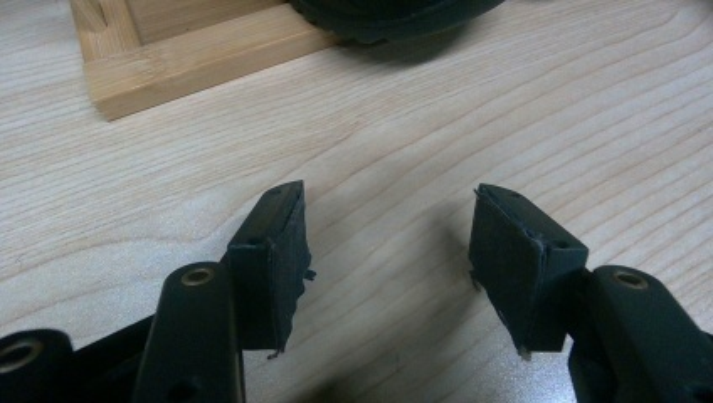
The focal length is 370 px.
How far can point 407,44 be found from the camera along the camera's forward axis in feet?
0.497

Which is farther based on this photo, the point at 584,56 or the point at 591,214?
the point at 584,56

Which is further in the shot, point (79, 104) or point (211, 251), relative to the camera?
point (79, 104)

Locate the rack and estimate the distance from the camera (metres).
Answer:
[169,51], 0.133 metres

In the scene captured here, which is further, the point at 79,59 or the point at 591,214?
the point at 79,59

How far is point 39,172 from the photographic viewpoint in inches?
4.78

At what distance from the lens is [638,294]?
0.200ft

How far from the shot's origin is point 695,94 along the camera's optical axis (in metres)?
0.141

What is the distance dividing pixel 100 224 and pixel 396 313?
95mm

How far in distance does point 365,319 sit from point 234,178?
0.204 ft

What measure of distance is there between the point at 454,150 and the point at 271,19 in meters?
0.087

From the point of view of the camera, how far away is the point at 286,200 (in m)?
0.086

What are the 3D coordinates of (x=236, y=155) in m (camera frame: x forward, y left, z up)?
(0.125, 0.041, 0.016)

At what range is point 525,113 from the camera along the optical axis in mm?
135

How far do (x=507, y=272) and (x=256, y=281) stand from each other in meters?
0.052

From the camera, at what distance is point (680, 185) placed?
122 mm

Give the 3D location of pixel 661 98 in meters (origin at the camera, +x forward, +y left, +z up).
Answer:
(0.140, -0.118, 0.040)

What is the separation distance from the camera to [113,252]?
109 millimetres
